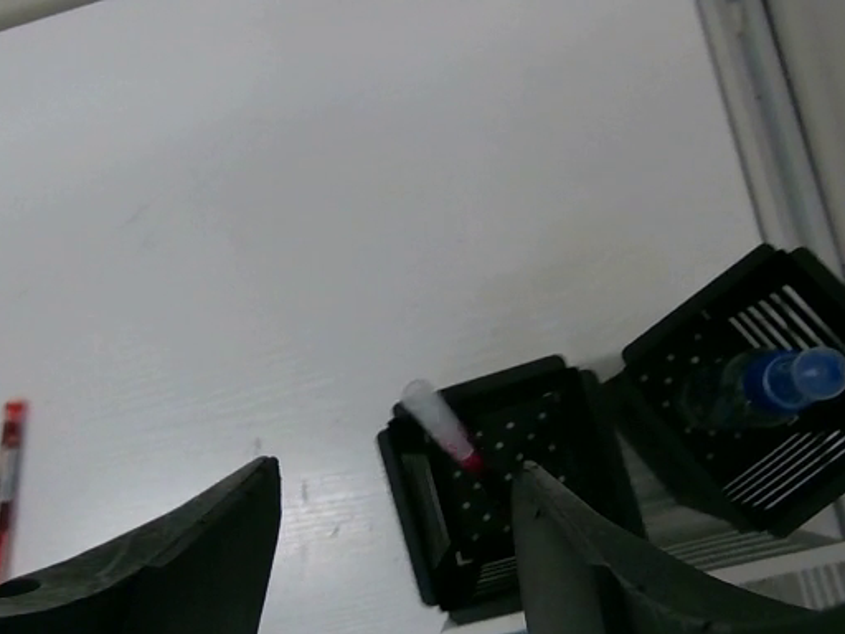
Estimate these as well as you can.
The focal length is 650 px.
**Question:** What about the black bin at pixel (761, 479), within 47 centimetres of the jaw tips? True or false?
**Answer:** True

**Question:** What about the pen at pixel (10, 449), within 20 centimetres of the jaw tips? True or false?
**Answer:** False

